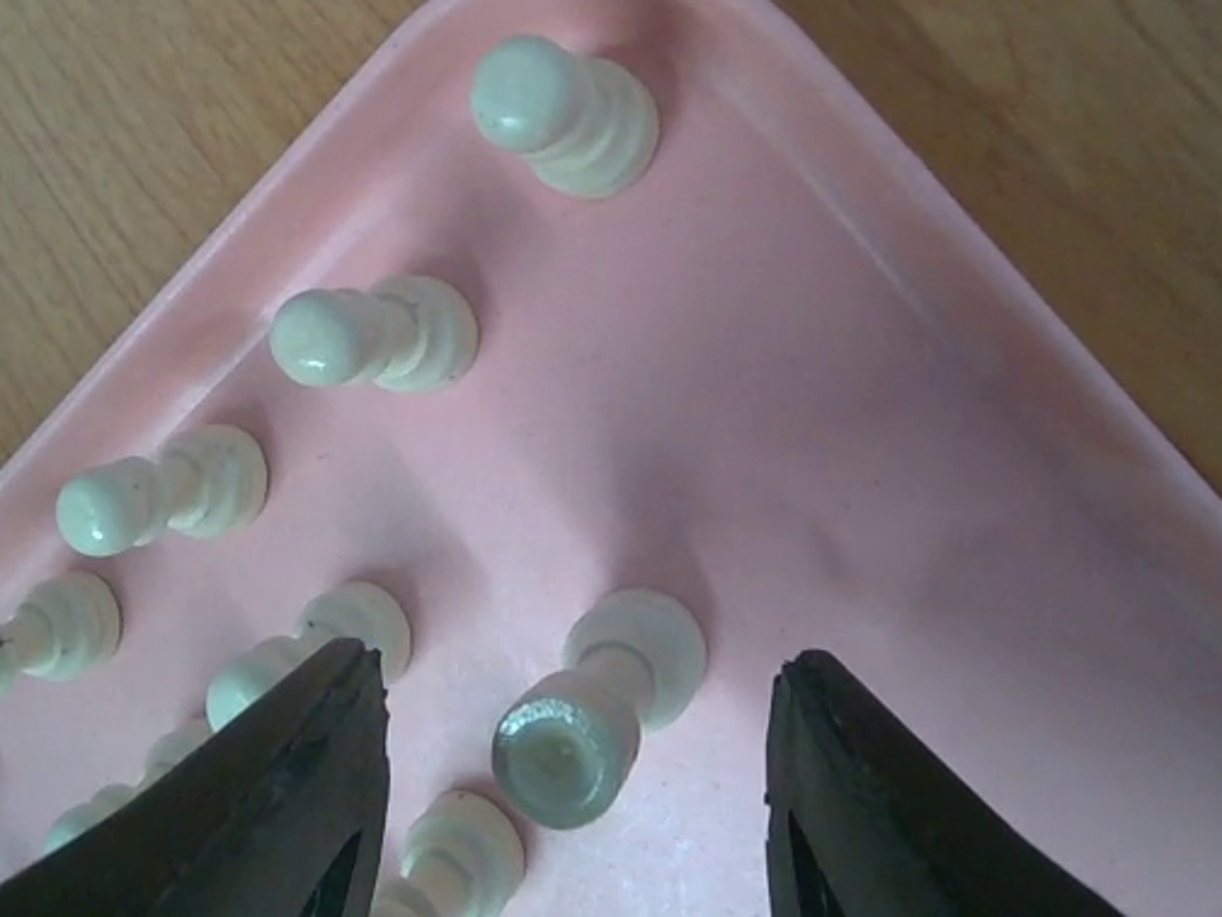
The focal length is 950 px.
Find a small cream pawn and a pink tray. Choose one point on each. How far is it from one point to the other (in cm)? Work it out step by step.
Small cream pawn: at (204, 486), depth ~ 12.9 cm
Pink tray: at (764, 394), depth ~ 11.2 cm
Offset across the image ~ 7.4 cm
Depth offset = 12.9 - 11.2 = 1.7 cm
Straight-line distance = sqrt(offset across the image**2 + depth offset**2) = sqrt(7.4**2 + 1.7**2) = 7.6 cm
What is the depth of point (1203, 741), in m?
0.097
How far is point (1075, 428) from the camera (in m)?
0.096
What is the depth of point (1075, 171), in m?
0.101
